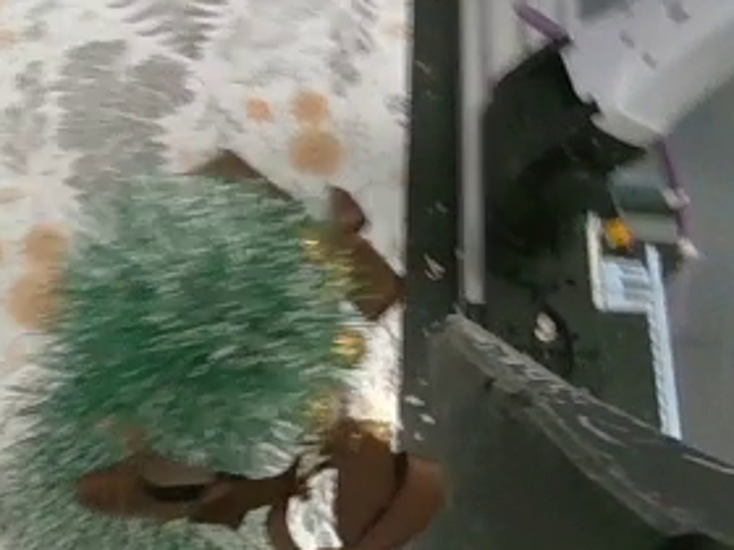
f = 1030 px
What's the z-distance of point (661, 242) from the camera? Give it in cm.
=> 73.3
Would point (633, 147) be more than 84 centimetres from the camera in this shot? Reply YES or NO.
=> NO
How far away from the viewer does point (394, 367) sit? Give it in cm.
=> 66.9
Does point (402, 265) fall at a range of less than 200 centimetres from the camera? Reply YES or NO.
=> YES
How far is point (633, 147) to point (661, 242)? Give it in cm.
=> 14.8
